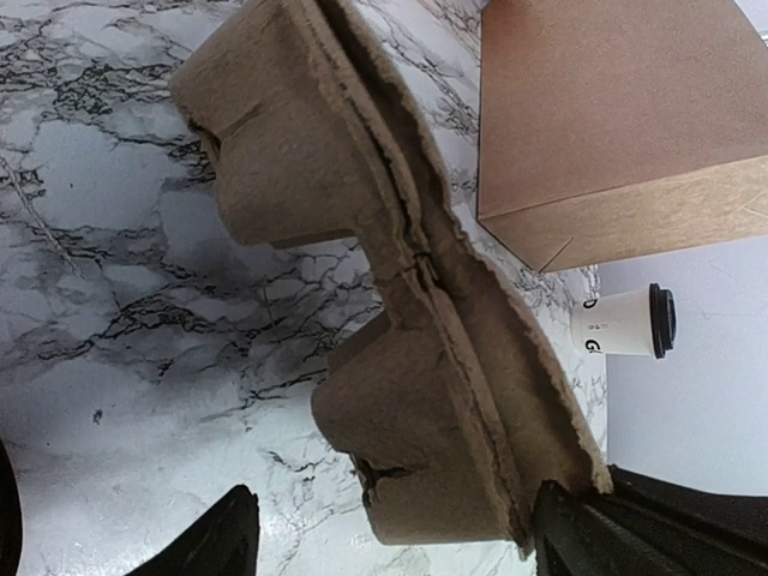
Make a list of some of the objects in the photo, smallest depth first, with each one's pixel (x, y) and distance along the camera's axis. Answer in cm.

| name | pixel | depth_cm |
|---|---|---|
| brown cardboard box | [611, 130] | 24.5 |
| white paper cup | [643, 322] | 38.4 |

